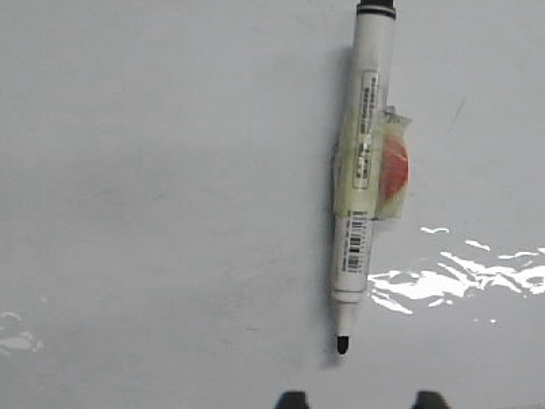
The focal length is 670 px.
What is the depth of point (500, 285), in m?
0.28
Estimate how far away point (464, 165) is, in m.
0.28
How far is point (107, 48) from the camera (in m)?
0.27
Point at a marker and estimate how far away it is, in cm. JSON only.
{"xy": [358, 153], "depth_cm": 25.1}
